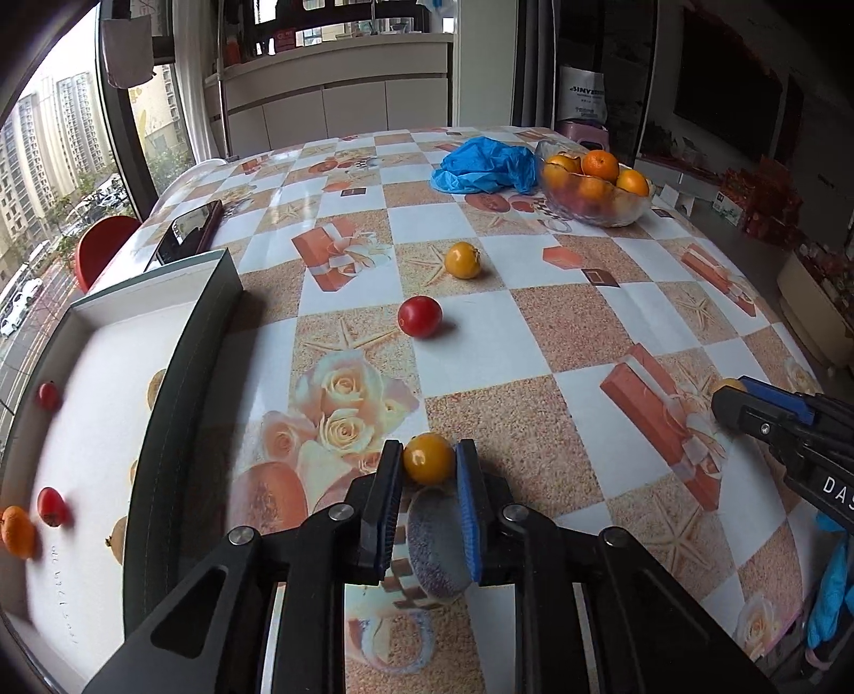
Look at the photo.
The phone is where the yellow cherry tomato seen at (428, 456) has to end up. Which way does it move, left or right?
left

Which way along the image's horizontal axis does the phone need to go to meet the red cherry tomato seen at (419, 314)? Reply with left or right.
right

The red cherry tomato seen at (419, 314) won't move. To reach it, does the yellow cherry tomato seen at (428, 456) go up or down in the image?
up

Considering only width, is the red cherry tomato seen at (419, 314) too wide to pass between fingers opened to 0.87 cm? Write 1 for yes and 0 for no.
1

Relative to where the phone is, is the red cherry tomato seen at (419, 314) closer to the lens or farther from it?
closer

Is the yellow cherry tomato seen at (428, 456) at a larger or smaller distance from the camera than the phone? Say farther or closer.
closer

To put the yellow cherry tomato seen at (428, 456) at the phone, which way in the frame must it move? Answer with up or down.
up

